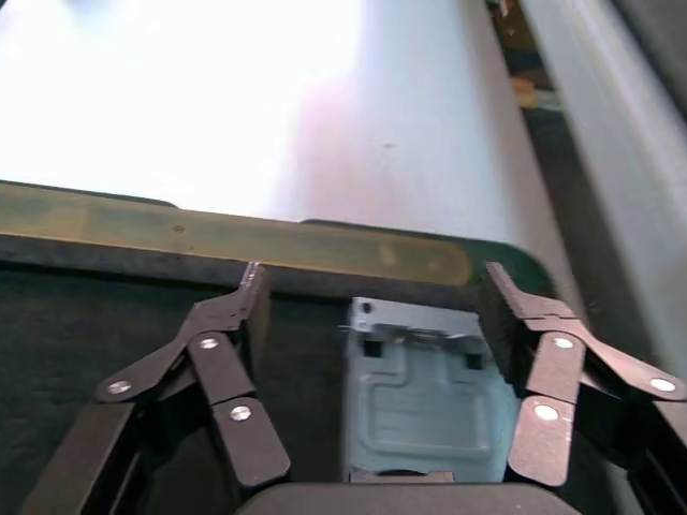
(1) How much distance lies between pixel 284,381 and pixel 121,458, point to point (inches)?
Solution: 7.6 inches
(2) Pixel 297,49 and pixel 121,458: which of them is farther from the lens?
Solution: pixel 297,49
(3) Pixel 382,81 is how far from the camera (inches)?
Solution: 22.0 inches
